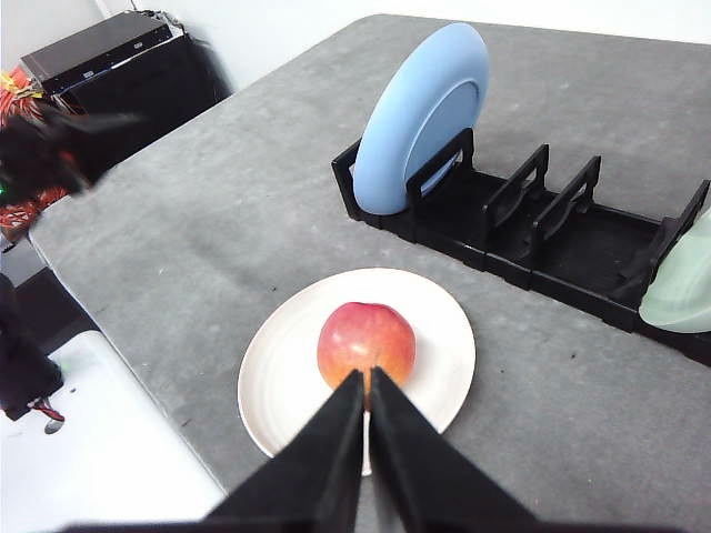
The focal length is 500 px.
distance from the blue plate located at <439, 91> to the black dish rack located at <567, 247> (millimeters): 185
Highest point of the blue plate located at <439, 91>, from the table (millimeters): 185
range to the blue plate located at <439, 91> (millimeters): 433
